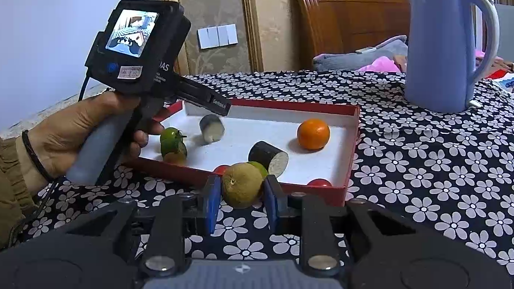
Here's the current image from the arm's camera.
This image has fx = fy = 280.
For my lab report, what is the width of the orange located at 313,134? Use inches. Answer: 1.7 inches.
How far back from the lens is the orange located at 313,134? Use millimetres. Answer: 338 millimetres.
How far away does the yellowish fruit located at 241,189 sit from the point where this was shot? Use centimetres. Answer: 13.0 centimetres.
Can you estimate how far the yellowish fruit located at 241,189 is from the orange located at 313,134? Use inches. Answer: 8.9 inches.
